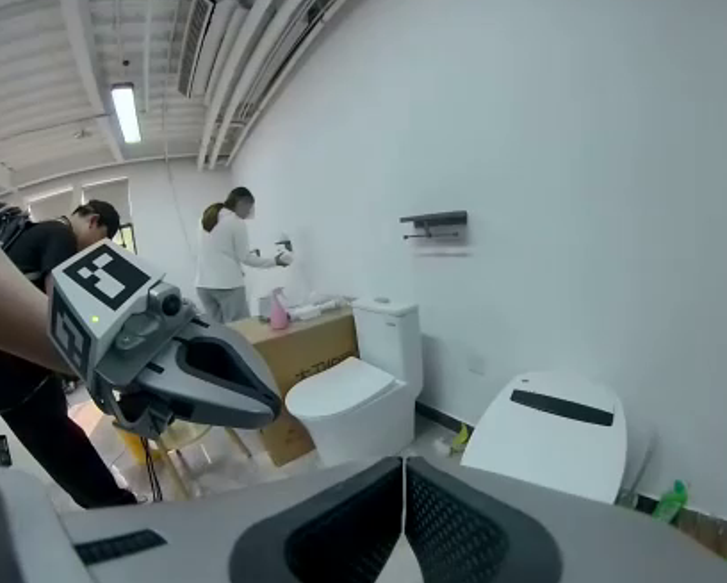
Input: Depth of the spot at pixel <369, 410> from the viewer? [cm] Answer in a sentence.
Output: The z-distance from the camera to the spot at pixel <369, 410> is 106.6 centimetres.
Input: Which one is more distant from the lens: the spot at pixel <583, 159> or the spot at pixel <307, 405>? Answer in a sentence.
Output: Of the two, the spot at pixel <583, 159> and the spot at pixel <307, 405>, the farther is the spot at pixel <307, 405>.
Input: Checking: how far is the spot at pixel <307, 405> from the spot at pixel <583, 159>? [cm] Answer in a sentence.
Output: Measured point to point, the spot at pixel <307, 405> and the spot at pixel <583, 159> are 137.2 centimetres apart.
Input: Find the real distance, not the image one, between the spot at pixel <369, 410> and the spot at pixel <565, 266>. [cm] Answer in a sentence.
Output: The 3D distance between the spot at pixel <369, 410> and the spot at pixel <565, 266> comes to 95.1 centimetres.
